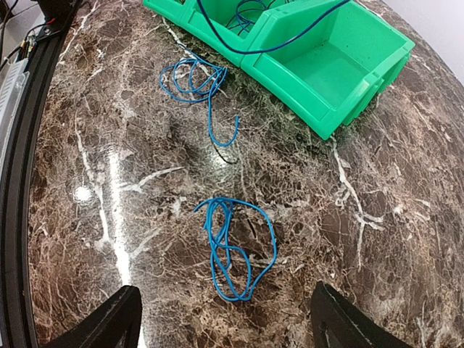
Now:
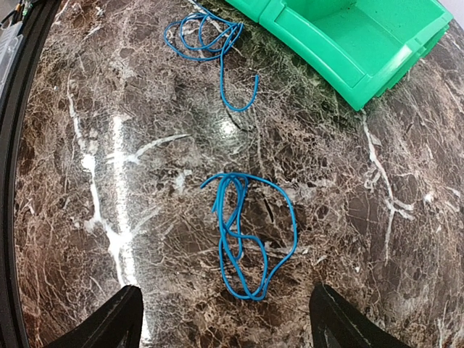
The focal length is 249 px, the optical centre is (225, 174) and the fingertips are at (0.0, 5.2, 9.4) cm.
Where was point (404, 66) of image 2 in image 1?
[364, 98]
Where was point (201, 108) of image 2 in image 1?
[192, 144]
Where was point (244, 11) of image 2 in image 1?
[228, 57]
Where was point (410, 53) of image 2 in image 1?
[368, 86]
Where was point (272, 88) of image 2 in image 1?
[253, 124]
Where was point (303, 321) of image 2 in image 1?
[286, 322]
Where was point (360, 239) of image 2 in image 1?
[333, 249]
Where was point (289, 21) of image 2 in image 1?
[265, 65]
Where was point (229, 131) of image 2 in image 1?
[216, 163]
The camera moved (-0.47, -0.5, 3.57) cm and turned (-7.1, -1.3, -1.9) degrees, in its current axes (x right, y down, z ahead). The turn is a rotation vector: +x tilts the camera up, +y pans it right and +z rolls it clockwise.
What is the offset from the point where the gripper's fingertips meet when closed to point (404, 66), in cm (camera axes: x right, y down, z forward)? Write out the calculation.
Match in image 1: (364, 98)
Lens distortion: too large to triangulate
Depth by eye ≈ 14.4 cm
Right of the camera ≈ 13.8 cm
Down from the camera ≈ -8.3 cm
From the fingertips = (right, down, depth) − fingertips = (13.8, -8.3, 14.4) − (0.0, 5.2, 9.4) = (13.8, -13.5, 5.0) cm
Between the fingers? no
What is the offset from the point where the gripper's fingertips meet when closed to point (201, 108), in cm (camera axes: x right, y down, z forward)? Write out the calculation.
Match in image 1: (192, 144)
Lens distortion: small
Corrected for the turn = (192, 144) rotated by (7.1, 1.3, 1.9) degrees = (199, 111)
Shift in y = 111 − 108 = 3 px, too small to triangulate
Depth by eye ≈ 19.9 cm
Right of the camera = (x − centre x) × depth ÷ focal length = (201 − 225) × 19.9 ÷ 249 = -1.9 cm
Down from the camera = (y − centre y) × depth ÷ focal length = (108 − 174) × 19.9 ÷ 249 = -5.3 cm
From the fingertips = (right, down, depth) − fingertips = (-1.9, -5.3, 19.9) − (0.0, 5.2, 9.4) = (-1.9, -10.5, 10.5) cm
Between the fingers? no
